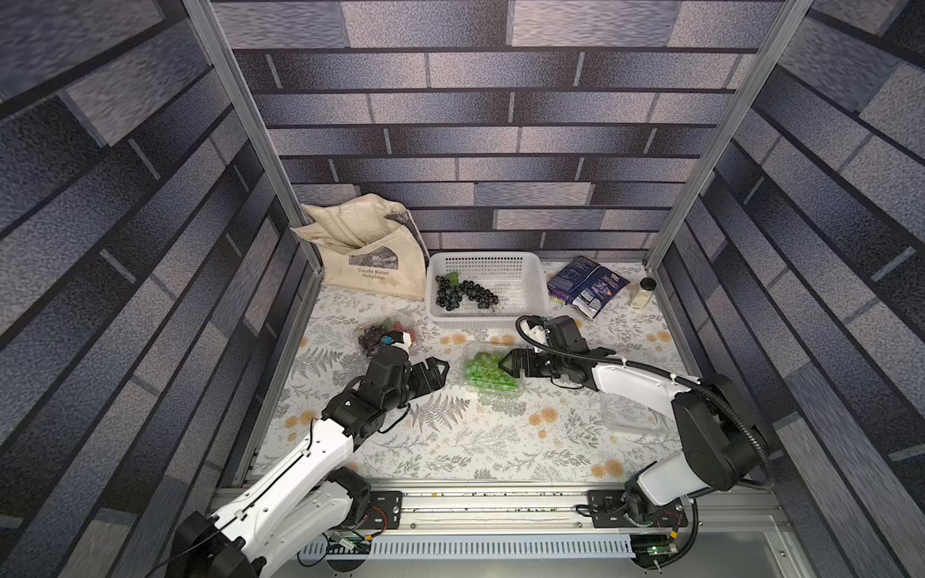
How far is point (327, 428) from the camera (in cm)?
53.6
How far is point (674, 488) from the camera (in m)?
0.577
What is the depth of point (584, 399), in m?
0.920
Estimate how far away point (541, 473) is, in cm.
80.5
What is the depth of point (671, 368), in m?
0.975
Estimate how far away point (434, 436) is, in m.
0.858
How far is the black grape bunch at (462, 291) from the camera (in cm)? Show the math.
Opposite edges: (435, 291), (490, 291)
True size ~ 17.8 cm
Size in the image = 490 - 435 = 55 px
Focal length ~ 350 px
Depth = focal length * true size / size in the image = 350 * 17.8 / 55 = 113.3 cm
